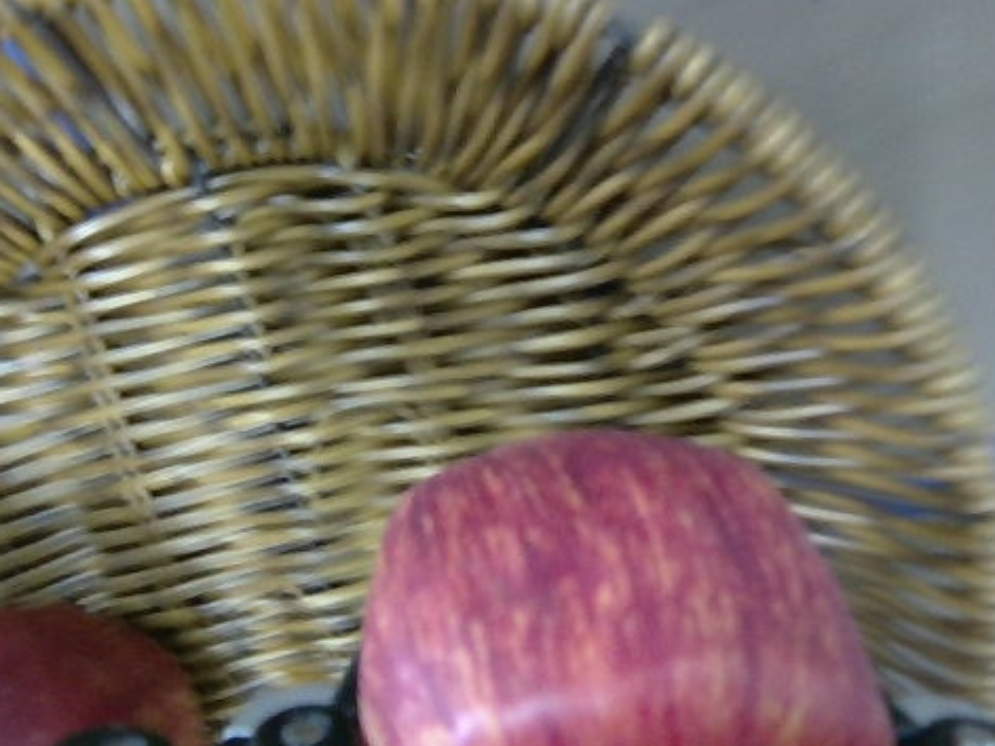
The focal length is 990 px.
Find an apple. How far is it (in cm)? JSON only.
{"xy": [611, 635], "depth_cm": 10.1}
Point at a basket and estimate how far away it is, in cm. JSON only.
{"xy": [212, 233], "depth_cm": 19.4}
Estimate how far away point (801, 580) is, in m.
0.111
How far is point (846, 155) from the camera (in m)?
0.193
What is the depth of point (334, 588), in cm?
21.9
